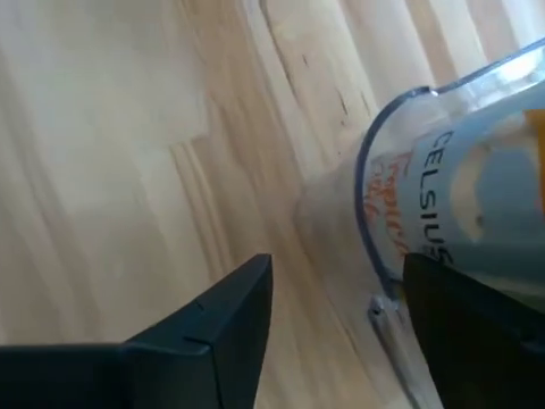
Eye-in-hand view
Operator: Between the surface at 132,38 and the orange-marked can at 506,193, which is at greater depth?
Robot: The surface at 132,38 is the farther one.
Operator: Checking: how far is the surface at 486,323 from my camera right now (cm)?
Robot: Depth: 6cm.
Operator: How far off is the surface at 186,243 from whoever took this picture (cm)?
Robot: 19cm, roughly.
